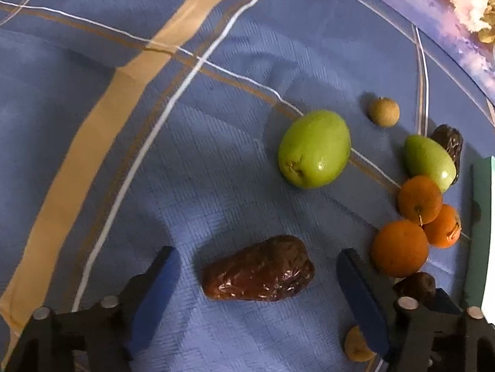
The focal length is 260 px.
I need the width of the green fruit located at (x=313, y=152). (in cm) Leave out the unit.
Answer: 3.8
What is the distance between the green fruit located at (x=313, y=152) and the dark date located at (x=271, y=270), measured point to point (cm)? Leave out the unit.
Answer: 6.1
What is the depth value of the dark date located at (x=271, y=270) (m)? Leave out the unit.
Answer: 0.111
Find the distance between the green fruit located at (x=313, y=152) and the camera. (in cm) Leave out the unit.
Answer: 12.9
